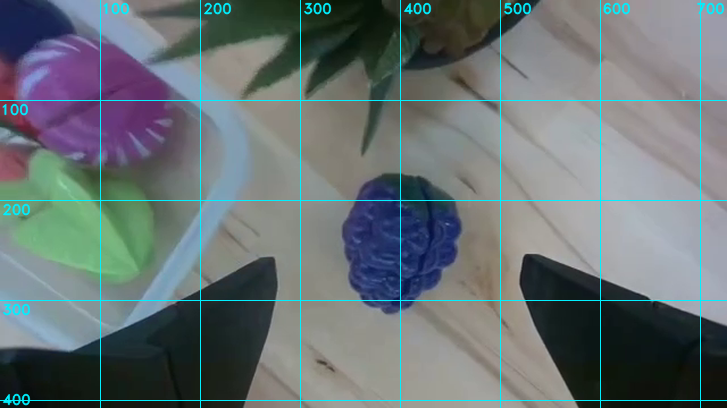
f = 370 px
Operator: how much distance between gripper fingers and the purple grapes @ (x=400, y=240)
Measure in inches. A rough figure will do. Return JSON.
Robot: {"result_in": 1}
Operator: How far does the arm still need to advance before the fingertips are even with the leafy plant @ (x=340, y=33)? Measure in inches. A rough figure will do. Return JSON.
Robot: {"result_in": 1}
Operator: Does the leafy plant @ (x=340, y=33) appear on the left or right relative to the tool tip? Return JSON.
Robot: {"result": "left"}
